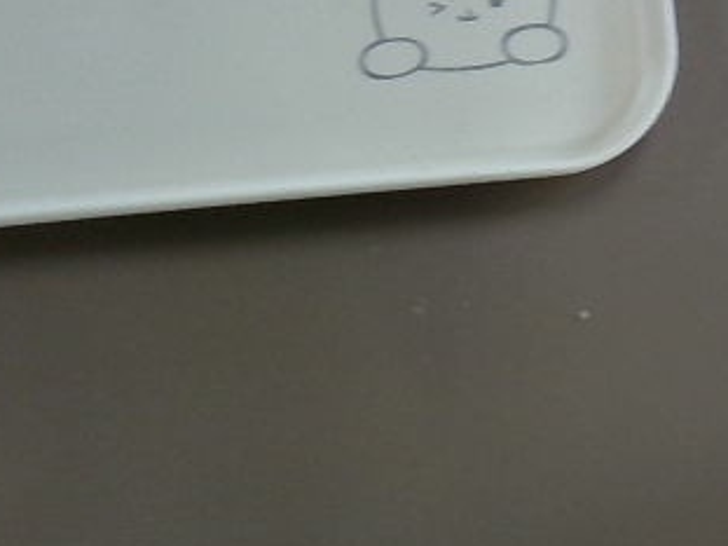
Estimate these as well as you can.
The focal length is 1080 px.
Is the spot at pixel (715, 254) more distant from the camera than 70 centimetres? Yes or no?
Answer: no
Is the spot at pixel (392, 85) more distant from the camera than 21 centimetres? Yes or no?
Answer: yes
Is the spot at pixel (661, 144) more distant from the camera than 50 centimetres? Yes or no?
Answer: no
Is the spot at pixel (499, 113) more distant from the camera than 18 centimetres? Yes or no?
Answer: yes
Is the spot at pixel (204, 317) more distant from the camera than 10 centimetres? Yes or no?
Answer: yes
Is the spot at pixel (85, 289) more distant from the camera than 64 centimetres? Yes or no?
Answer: no
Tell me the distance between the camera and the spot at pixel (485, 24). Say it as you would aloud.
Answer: thirty-two centimetres
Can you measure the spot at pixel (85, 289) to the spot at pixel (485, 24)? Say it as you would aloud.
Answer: fourteen centimetres
